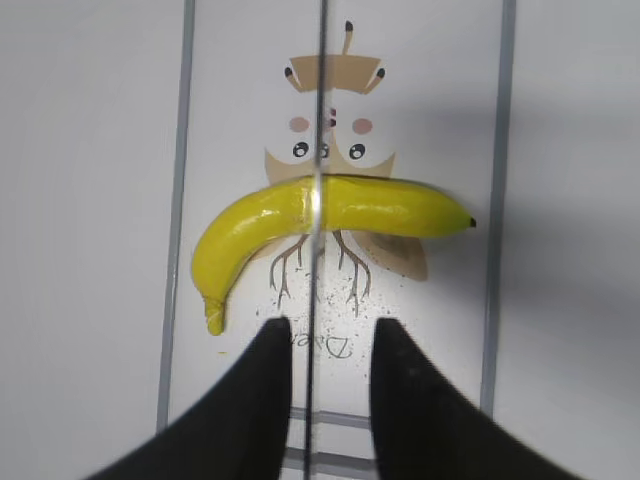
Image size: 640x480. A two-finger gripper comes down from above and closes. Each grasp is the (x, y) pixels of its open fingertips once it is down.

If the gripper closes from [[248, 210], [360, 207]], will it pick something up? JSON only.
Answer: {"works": false, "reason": "too_narrow"}

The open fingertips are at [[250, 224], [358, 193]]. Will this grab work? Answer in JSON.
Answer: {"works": false, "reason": "too_narrow"}

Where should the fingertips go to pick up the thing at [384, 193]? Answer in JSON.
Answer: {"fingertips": [[284, 166], [322, 252]]}

